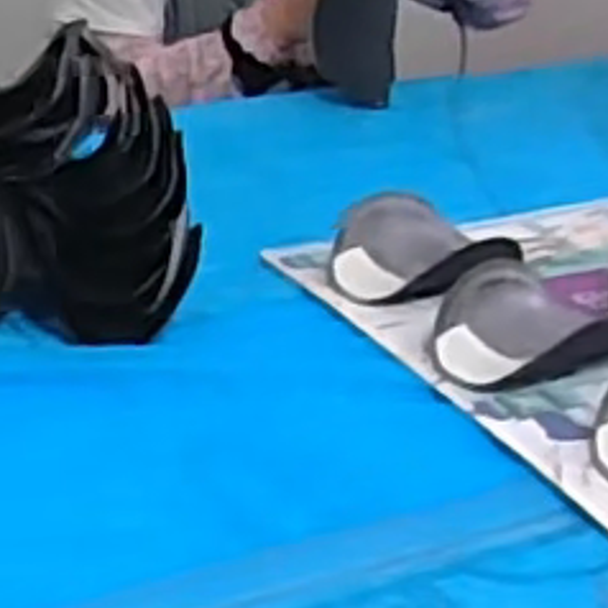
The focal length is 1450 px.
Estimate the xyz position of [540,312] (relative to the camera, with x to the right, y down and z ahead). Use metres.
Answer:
(0.159, 0.006, 0.992)

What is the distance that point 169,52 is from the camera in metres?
1.599

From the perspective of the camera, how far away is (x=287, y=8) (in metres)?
1.639

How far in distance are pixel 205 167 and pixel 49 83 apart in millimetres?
449

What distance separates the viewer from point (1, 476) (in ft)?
2.588

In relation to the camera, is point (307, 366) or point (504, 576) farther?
point (307, 366)

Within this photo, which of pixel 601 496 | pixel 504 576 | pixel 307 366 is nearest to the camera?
pixel 504 576

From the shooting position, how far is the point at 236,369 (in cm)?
93.5

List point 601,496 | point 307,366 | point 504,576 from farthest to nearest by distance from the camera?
point 307,366 > point 601,496 > point 504,576

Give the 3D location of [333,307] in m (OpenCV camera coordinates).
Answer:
(0.021, 0.003, 1.038)

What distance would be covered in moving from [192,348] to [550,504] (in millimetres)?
274

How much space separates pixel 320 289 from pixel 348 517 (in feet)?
1.028

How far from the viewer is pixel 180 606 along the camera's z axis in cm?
69.7

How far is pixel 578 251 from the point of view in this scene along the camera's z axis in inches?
45.39

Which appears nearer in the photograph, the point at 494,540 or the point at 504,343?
the point at 494,540

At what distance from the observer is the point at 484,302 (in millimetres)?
989

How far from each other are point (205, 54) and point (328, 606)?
1.032m

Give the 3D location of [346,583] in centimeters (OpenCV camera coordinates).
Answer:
(2.1, 13.9, 72.1)

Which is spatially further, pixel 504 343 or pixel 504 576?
pixel 504 343

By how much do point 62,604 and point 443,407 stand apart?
300mm

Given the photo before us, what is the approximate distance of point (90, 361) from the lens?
937 mm

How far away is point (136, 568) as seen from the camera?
0.726 metres

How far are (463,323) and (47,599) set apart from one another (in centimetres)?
37.9
